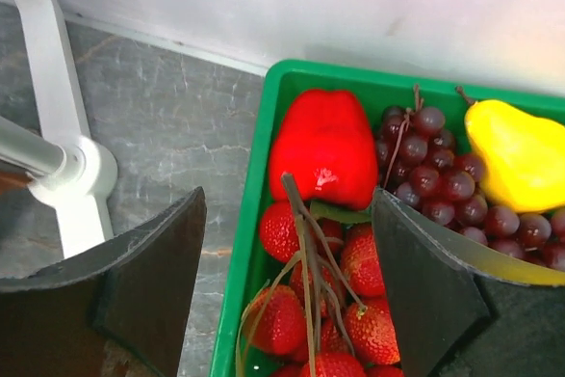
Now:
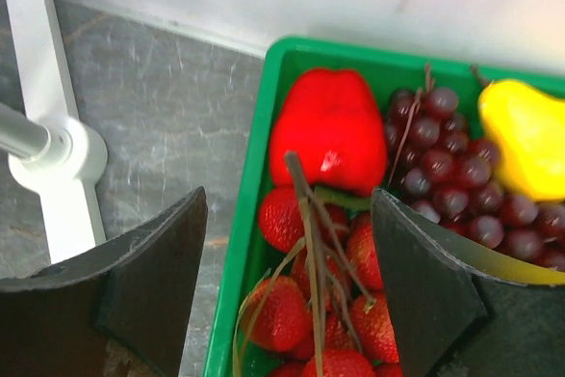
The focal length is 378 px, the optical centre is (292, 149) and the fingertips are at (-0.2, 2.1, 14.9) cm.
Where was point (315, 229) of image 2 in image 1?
[310, 243]
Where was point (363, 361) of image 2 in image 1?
[355, 363]
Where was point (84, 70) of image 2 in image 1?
[95, 90]
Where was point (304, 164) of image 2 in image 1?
[299, 184]
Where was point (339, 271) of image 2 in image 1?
[333, 280]
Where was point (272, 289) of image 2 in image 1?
[272, 297]
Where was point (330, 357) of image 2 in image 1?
[324, 359]
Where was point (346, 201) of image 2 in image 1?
[339, 214]
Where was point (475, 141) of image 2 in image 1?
[462, 156]
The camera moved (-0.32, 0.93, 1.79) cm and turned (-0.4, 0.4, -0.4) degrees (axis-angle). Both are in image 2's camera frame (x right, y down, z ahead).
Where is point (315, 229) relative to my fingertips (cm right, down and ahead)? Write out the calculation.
In image 1: (310, 243)
Lens distortion: small
With the camera's turn undone = (310, 243) rotated by (0.4, -0.4, 0.4) degrees = (307, 240)
Parallax in y = 240 - 229 = 11 px
Pixels from centre = 240 - 149 = 91 px
Depth = (focal length * move down - pixels from centre * move ahead) / parallax = (378 * 0.93 - 91 * 1.79) / 11 = (351.54 - 162.89) / 11 = 188.65 / 11 = 17.2 cm
Right of the camera = (x - centre x) * depth / focal length = (315 - 292) * 17.2 / 378 = 1.0 cm
Down from the camera = (y - centre y) * depth / focal length = (229 - 149) * 17.2 / 378 = 3.6 cm
Offset = (right, down, depth) - fingertips = (1.0, 3.6, 17.2) - (-0.2, 2.1, 14.9) = (1.2, 1.5, 2.3) cm
If I closed now, would that point be between the fingertips? no
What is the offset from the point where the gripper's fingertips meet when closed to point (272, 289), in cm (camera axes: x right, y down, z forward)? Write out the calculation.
In image 1: (272, 297)
Lens distortion: small
With the camera's turn undone = (272, 297) rotated by (0.4, -0.4, 0.4) degrees = (268, 294)
Parallax in y = 294 - 289 = 5 px, too small to triangulate
Estimated depth ≈ 19.3 cm
Right of the camera = (x - centre x) * depth / focal length = (272 - 292) * 19.3 / 378 = -1.0 cm
Down from the camera = (y - centre y) * depth / focal length = (289 - 149) * 19.3 / 378 = 7.1 cm
Offset = (right, down, depth) - fingertips = (-1.0, 7.1, 19.3) - (-0.2, 2.1, 14.9) = (-0.8, 5.0, 4.4) cm
If I closed now, would that point be between the fingertips? no
